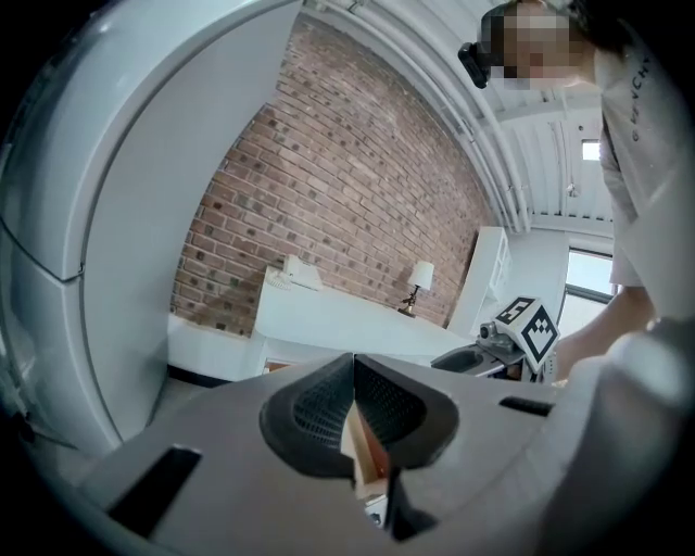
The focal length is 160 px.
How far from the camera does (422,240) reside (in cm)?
116.2

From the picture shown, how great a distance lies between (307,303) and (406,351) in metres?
0.269

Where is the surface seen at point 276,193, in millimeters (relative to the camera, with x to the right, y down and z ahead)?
(-333, -375, 670)

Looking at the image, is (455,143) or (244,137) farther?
(455,143)

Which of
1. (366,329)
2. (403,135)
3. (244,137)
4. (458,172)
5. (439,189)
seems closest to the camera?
(366,329)

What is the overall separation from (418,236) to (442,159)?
0.765m

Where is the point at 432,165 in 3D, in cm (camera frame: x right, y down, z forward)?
(66.1, -87.3, 107.4)

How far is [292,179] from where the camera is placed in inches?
27.07

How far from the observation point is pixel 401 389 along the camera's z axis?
6.1 centimetres

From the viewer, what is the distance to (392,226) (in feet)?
3.293

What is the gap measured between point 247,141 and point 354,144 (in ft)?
1.830

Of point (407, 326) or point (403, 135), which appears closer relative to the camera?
point (407, 326)

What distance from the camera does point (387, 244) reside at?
3.320 feet

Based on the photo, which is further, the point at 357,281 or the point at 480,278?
the point at 480,278

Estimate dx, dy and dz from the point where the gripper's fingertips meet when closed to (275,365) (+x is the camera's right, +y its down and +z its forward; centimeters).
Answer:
(-15.3, 12.4, 17.4)

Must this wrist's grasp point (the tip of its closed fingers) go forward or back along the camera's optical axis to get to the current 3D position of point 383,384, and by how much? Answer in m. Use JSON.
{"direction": "back", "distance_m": 0.038}

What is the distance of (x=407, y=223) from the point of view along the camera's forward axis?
1058mm

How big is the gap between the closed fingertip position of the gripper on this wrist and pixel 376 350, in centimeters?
21.0

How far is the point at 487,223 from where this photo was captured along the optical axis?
1.701 m

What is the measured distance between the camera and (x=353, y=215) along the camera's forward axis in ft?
2.848

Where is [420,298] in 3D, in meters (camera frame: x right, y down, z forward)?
(0.590, 0.185, 1.283)

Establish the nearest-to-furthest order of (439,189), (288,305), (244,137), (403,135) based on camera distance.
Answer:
(288,305) → (244,137) → (403,135) → (439,189)

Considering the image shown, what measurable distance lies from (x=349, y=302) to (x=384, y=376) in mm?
623

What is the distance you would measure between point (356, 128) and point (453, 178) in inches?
40.20

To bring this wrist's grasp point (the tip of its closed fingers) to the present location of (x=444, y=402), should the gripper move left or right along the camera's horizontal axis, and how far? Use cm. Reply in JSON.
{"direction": "right", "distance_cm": 2.7}

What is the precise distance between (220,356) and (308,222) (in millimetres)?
804

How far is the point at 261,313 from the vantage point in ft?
0.779
